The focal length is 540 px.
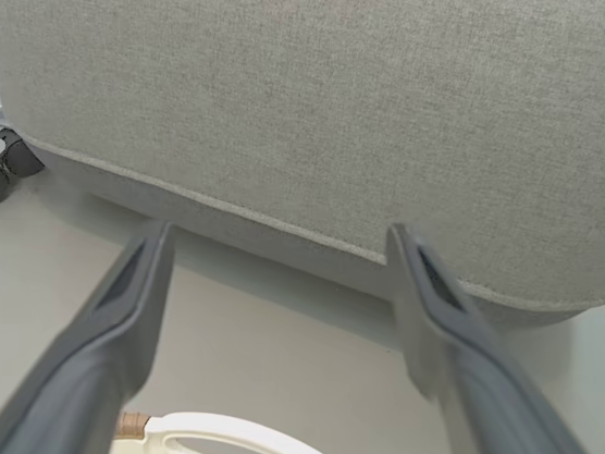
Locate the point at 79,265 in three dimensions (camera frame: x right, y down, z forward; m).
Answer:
(-0.219, 0.037, 0.513)

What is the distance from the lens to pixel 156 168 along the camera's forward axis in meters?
0.427

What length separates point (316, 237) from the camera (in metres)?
0.413

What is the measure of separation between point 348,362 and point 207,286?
15.1cm

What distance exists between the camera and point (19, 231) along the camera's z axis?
0.536 metres

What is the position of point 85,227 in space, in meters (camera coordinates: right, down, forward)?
(-0.230, 0.000, 0.551)

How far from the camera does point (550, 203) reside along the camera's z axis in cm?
33.6

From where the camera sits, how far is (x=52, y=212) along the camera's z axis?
0.561m

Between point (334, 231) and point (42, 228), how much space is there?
0.329 m

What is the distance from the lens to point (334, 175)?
370mm

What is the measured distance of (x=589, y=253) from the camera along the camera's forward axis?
0.357 m

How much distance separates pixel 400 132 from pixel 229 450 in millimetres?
207

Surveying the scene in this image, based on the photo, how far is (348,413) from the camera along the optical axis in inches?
17.25

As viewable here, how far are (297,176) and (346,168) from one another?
0.038 meters

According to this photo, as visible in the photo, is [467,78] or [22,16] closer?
[467,78]

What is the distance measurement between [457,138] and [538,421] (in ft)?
0.906

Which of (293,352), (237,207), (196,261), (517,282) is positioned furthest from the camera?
(196,261)

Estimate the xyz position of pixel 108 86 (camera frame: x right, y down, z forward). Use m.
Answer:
(-0.147, -0.107, 0.392)

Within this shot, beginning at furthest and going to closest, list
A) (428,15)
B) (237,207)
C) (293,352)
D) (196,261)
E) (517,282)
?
1. (196,261)
2. (293,352)
3. (237,207)
4. (517,282)
5. (428,15)

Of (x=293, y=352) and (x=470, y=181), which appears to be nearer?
(x=470, y=181)

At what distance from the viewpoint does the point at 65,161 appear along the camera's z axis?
1.535 ft

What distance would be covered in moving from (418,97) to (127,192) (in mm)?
277

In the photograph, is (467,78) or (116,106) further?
(116,106)
